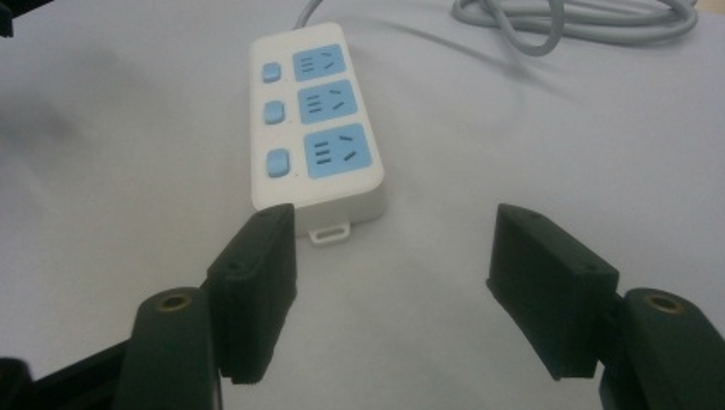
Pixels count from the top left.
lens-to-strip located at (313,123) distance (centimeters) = 21.9
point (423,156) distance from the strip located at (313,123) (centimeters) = 7.1
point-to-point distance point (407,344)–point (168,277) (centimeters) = 13.6
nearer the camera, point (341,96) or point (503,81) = point (341,96)
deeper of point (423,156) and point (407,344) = point (423,156)
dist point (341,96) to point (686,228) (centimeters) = 20.0
